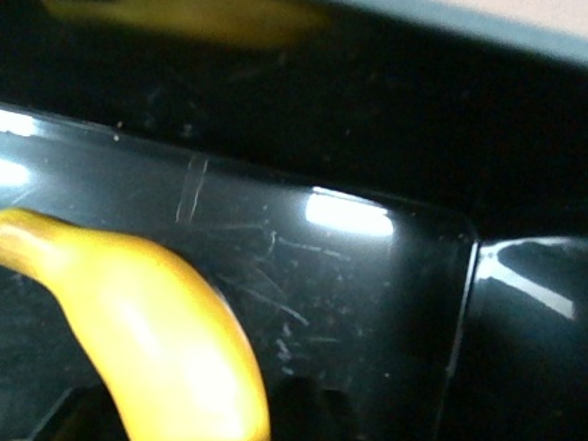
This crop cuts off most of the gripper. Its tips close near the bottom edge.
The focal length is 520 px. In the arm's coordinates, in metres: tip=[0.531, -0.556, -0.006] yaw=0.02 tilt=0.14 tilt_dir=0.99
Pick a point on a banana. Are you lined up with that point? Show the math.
Banana: pixel (165, 344)
Where the gripper would land: (206, 432)
Gap right in the picture ~ -0.009 m
Gap up in the picture ~ 0.038 m
Picture right, in the arm's axes = (cos(yaw), sin(yaw)) = (cos(0.02), sin(0.02)) = (1.000, 0.020)
Picture up, in the arm's axes = (-sin(yaw), cos(yaw)) = (-0.020, 1.000)
Move = gap right * picture right + gap up * picture up = -0.009 * (1.000, 0.020) + 0.038 * (-0.020, 1.000) = (-0.010, 0.038) m
Goal = tip + move = (0.531, -0.556) + (-0.010, 0.038) = (0.521, -0.518) m
Distance to move = sqrt((-0.010)**2 + 0.038**2) = 0.039 m
Lined up (within 0.02 m)? 0.039 >= 0.02, so no
